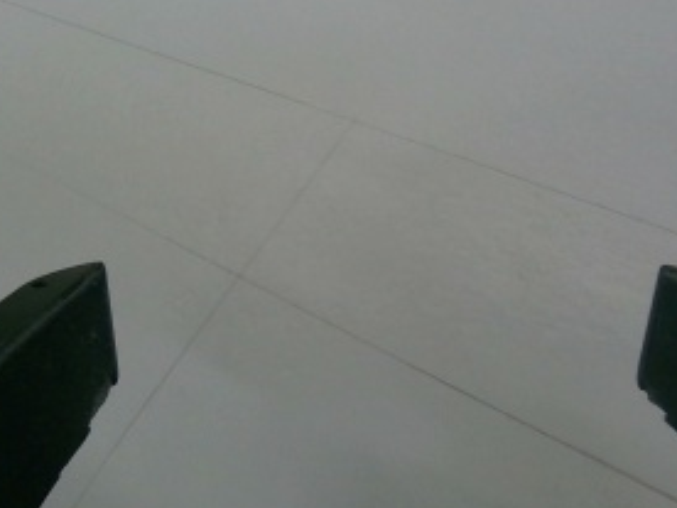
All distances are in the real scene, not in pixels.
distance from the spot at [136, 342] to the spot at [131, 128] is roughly 4.6 inches
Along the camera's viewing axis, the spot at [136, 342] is 7.9 inches out.
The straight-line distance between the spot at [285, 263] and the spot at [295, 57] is 4.9 inches.
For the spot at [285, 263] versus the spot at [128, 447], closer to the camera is the spot at [128, 447].
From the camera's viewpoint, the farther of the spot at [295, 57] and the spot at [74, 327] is the spot at [295, 57].
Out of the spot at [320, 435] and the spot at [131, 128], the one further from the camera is the spot at [131, 128].
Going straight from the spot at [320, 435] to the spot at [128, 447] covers 2.6 inches.
